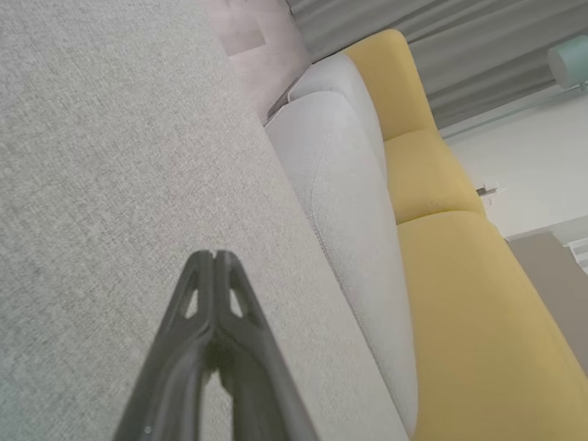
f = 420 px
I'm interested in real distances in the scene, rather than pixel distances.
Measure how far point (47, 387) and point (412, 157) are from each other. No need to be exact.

approximately 2.39 m

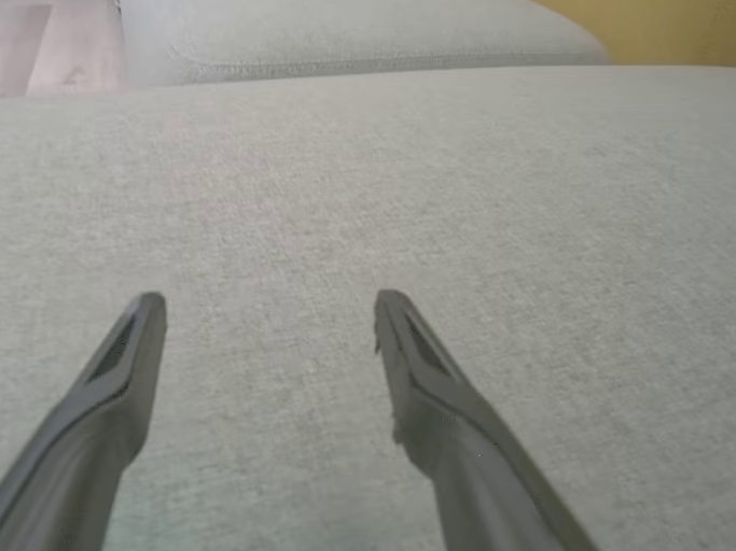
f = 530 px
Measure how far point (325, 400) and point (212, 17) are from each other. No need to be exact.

approximately 0.54 m

